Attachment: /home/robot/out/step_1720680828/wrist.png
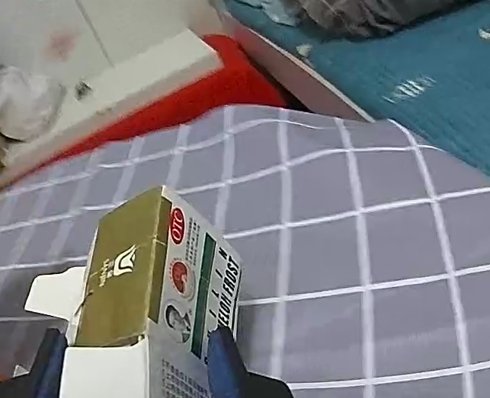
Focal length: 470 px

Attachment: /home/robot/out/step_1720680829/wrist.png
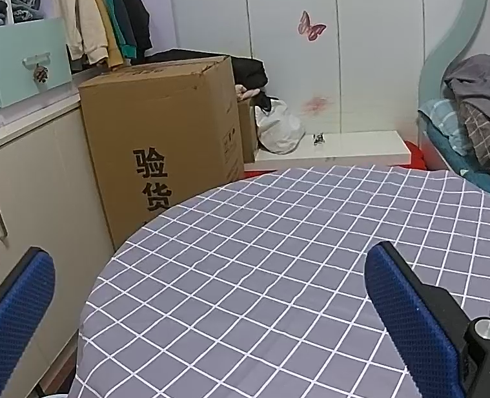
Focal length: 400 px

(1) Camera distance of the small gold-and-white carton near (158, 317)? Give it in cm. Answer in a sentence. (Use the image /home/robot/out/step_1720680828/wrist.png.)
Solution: From where the picture was taken, the small gold-and-white carton near (158, 317) is about 10.4cm away.
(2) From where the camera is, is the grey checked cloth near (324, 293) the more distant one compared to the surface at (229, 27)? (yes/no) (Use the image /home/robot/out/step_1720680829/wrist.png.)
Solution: no
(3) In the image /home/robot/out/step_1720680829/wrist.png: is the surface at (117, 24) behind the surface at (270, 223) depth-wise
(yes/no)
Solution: yes
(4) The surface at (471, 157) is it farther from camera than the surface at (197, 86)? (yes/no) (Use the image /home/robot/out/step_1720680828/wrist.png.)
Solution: no
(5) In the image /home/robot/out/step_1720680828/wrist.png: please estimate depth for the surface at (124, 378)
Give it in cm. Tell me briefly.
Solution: From the lens, the surface at (124, 378) is about 9.2cm away.
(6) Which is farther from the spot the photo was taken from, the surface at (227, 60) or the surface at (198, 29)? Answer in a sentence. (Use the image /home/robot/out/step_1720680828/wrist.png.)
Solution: Between the surface at (198, 29) and the surface at (227, 60), the one that lies farther from the camera is the surface at (198, 29).
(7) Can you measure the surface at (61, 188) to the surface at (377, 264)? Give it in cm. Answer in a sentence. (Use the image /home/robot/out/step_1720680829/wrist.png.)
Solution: The 3D distance between the surface at (61, 188) and the surface at (377, 264) comes to 120.2cm.
